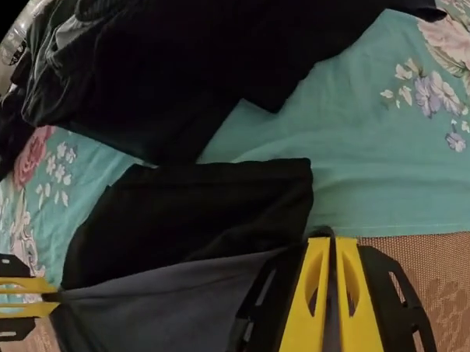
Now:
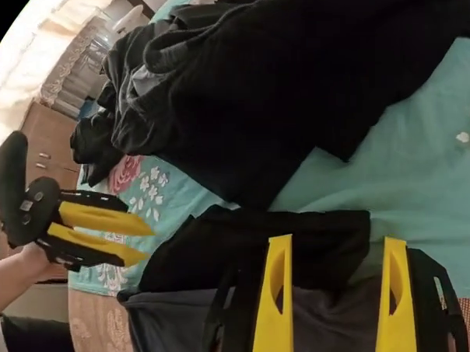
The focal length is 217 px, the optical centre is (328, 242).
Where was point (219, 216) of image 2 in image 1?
[140, 178]
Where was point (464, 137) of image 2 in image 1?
[388, 93]
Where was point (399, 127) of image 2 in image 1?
[328, 82]
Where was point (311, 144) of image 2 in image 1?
[238, 97]
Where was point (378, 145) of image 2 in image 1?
[307, 98]
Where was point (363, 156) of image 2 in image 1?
[292, 108]
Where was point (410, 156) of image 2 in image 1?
[339, 109]
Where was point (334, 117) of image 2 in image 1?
[265, 69]
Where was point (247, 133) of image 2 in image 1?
[172, 84]
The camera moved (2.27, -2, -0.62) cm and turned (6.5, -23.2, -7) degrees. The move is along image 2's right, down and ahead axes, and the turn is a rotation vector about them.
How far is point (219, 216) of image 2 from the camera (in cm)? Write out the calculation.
Same point in image 1: (140, 178)
Lens distortion: too large to triangulate
Depth by eye ≈ 17.4 cm
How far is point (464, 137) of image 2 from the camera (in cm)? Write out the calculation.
Same point in image 1: (388, 93)
Lens distortion: too large to triangulate
Depth by eye ≈ 16.5 cm
